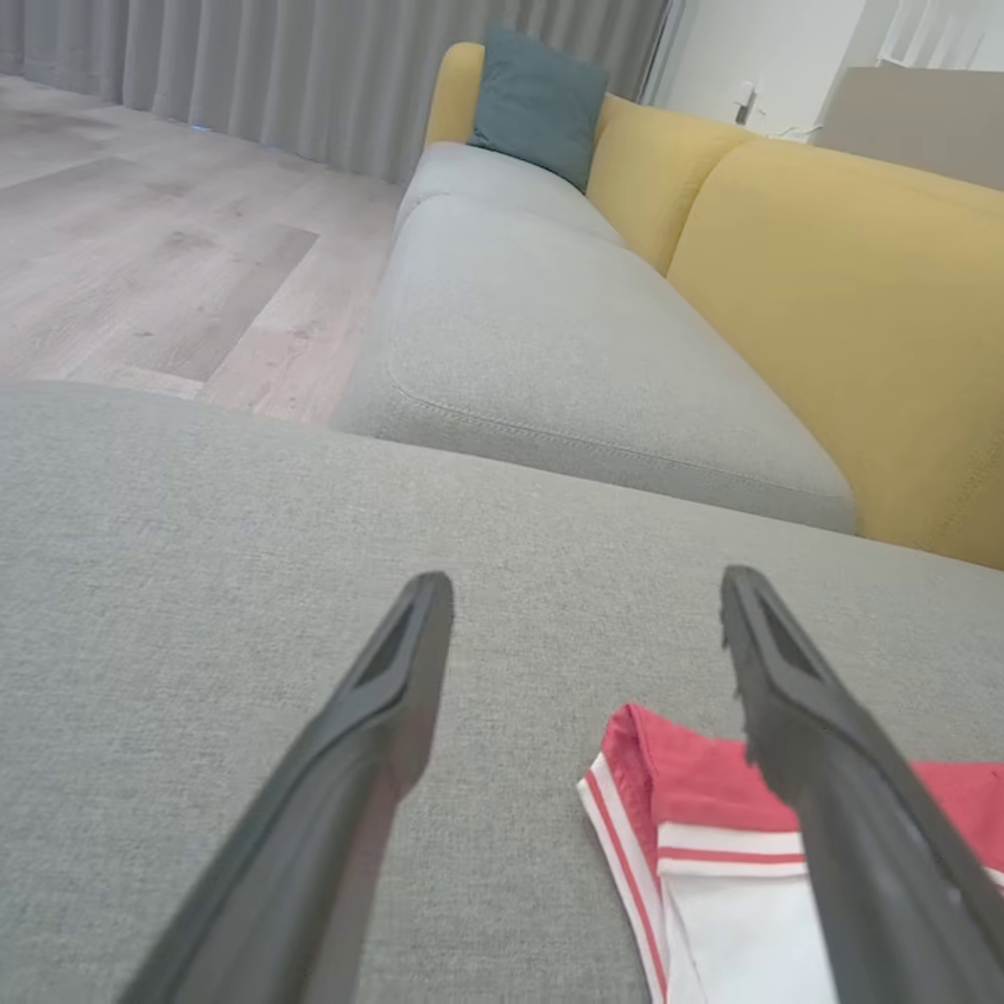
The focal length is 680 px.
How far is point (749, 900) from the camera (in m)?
0.239
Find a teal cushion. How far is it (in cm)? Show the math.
Position in the image: (543, 92)
Edges: (481, 83), (594, 130)
Span in pixels = √((594 − 481)² + (130 − 83)²) = 122 px
True span ≈ 43.5 cm
Depth = focal length × true span ÷ span in pixels = 680 × 43.5 ÷ 122 = 242.5 cm
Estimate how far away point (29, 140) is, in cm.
209.8
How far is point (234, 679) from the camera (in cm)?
25.3
